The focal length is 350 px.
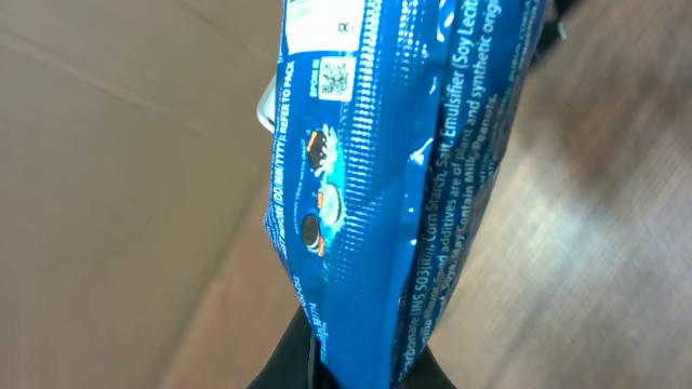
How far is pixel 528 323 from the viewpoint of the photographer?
30.4 cm

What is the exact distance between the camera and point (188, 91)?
48.4 centimetres

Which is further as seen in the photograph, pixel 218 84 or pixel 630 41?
pixel 218 84

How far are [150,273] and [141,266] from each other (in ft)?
0.073

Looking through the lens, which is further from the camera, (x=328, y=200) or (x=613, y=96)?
(x=613, y=96)

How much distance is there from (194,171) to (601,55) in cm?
52.4

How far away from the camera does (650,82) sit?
295mm

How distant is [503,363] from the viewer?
30.7cm

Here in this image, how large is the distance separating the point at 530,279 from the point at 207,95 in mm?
464

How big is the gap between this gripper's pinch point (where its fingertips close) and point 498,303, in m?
0.276

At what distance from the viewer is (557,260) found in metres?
0.303

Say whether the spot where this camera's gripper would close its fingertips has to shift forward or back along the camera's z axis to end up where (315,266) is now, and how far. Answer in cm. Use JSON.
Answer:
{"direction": "back", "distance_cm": 3.0}

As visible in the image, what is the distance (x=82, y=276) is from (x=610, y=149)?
2.143 ft

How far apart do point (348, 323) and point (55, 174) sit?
1.695 ft

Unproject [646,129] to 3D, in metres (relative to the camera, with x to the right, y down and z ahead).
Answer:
(0.248, -0.055, 0.288)

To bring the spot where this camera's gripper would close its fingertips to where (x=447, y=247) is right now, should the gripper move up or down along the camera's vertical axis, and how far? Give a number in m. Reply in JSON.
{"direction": "up", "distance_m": 0.025}

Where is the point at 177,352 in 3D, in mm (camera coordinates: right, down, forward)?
(-312, 288, 640)

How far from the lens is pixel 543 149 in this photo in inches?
13.19

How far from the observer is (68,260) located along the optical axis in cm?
47.7

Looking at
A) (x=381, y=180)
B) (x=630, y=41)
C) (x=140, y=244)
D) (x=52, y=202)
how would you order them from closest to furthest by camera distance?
(x=381, y=180)
(x=630, y=41)
(x=52, y=202)
(x=140, y=244)

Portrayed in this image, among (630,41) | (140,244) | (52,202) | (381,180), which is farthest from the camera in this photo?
(140,244)

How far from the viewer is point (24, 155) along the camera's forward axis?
404mm

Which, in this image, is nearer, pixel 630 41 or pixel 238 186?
pixel 630 41

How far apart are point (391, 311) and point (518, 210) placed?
31.8cm

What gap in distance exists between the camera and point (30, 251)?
1.461ft

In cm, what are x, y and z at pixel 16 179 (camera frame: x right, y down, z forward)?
(-38.9, -1.9, 40.9)

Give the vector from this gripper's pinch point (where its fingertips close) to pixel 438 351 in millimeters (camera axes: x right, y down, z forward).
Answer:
(91, 121, 251)
